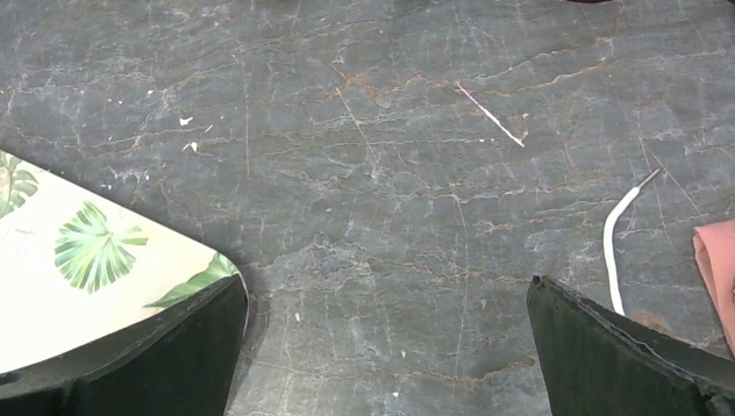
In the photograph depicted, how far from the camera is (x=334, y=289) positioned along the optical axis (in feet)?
1.068

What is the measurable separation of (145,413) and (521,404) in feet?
0.788

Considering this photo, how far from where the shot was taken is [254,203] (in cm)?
36.0

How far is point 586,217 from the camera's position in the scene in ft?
1.012

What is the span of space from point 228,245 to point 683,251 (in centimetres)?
29.2

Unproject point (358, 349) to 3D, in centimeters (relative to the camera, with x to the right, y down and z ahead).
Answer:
(-0.5, 8.8, 30.9)

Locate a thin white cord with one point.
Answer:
[608, 239]

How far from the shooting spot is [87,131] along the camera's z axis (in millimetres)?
415

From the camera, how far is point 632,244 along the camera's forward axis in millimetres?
297

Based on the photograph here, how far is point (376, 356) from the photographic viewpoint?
30.5 centimetres

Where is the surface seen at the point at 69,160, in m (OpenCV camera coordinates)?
(-0.235, -0.037, 0.408)

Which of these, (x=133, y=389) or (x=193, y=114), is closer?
(x=133, y=389)

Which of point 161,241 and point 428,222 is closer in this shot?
point 428,222

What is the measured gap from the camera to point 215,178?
1.227 ft

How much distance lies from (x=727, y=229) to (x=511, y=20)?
0.669 feet

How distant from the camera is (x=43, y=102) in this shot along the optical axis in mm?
435

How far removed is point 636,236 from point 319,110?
0.232 meters

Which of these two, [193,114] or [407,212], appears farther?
[193,114]
